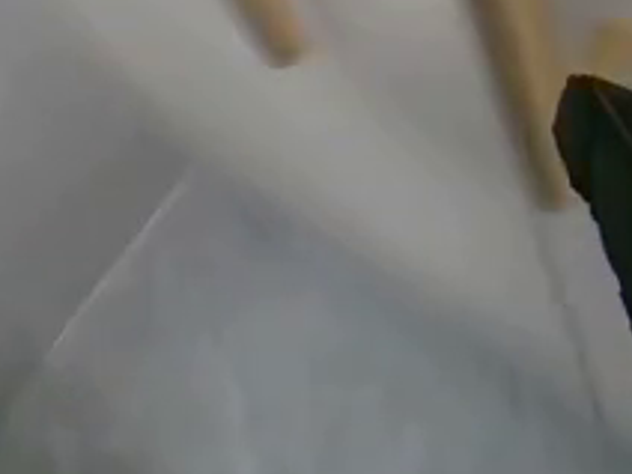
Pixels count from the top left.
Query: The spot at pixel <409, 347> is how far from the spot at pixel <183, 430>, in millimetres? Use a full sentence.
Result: The spot at pixel <183, 430> and the spot at pixel <409, 347> sit about 205 mm from each other.
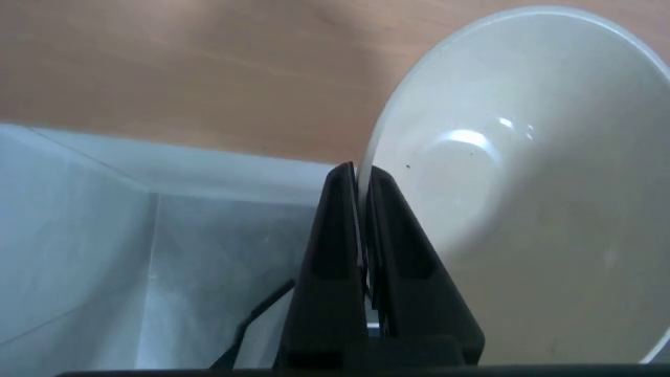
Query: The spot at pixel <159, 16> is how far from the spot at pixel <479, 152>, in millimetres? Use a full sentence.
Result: The spot at pixel <479, 152> and the spot at pixel <159, 16> sit about 194 mm from each other.
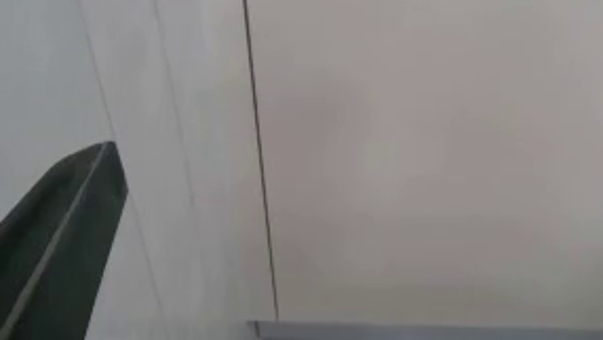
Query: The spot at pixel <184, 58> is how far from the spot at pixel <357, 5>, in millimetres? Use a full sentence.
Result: The spot at pixel <357, 5> and the spot at pixel <184, 58> sit about 142 mm from each other.
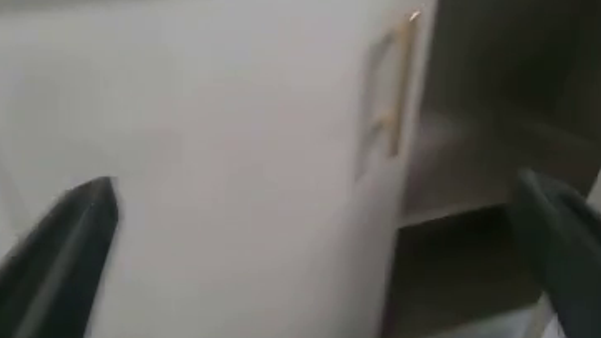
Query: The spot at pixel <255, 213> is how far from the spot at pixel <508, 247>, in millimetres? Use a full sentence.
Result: The spot at pixel <508, 247> and the spot at pixel <255, 213> sit about 632 mm from each other.
